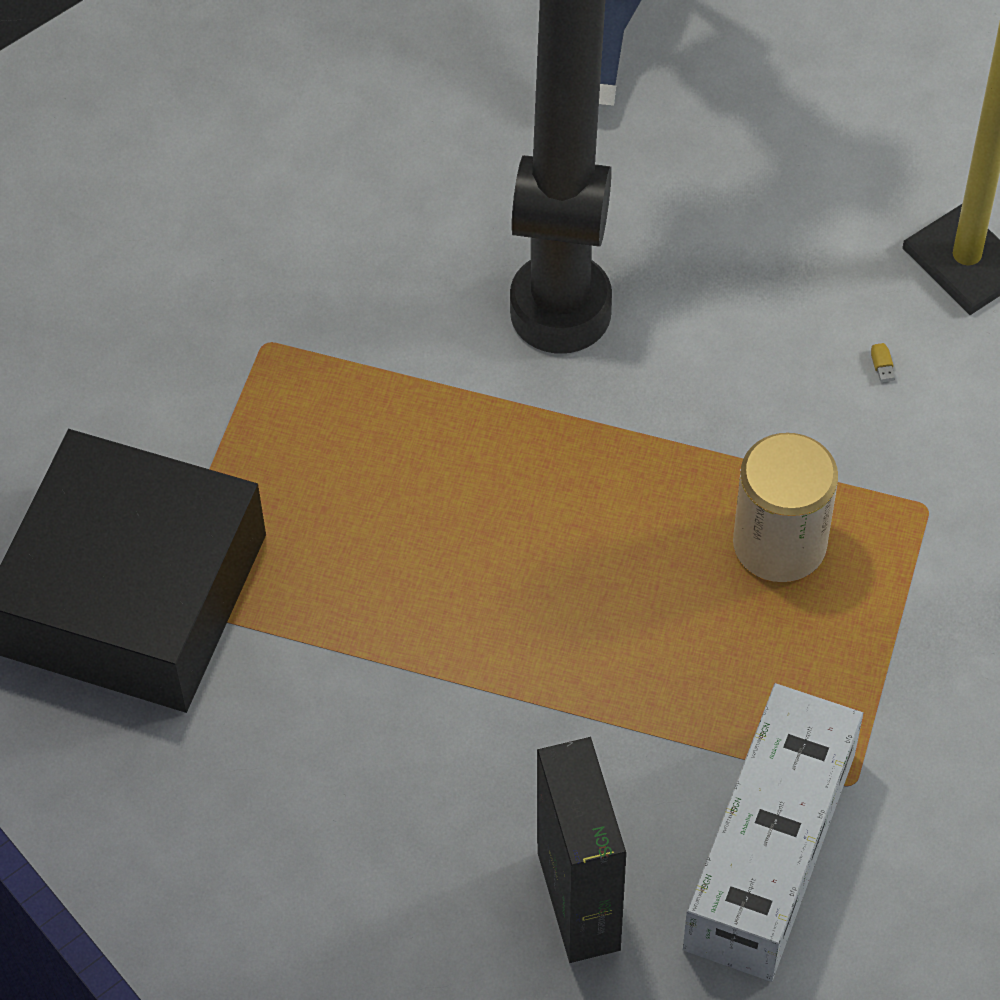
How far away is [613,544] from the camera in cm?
229.0

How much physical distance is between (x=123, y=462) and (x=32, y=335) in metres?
0.216

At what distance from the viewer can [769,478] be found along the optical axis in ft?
7.186

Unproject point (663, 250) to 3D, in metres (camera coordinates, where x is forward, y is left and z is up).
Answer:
(2.440, -0.138, 0.210)

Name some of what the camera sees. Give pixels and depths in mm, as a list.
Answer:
- box (580, 849): 1965 mm

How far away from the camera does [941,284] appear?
2.411m

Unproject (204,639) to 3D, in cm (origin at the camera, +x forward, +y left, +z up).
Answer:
(220.7, 22.5, -10.6)

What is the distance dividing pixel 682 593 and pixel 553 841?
1.005ft

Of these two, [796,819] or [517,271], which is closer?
[796,819]

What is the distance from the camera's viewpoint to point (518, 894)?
7.007 feet

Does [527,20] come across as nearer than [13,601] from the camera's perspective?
No

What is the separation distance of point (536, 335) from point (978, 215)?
1.221 ft

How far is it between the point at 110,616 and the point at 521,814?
0.342 meters

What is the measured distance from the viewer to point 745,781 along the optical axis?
210.1 cm

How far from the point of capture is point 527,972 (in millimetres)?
2104

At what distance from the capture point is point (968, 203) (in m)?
2.344

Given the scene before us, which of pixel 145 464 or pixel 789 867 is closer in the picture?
pixel 789 867

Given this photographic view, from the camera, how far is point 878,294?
2.413 metres
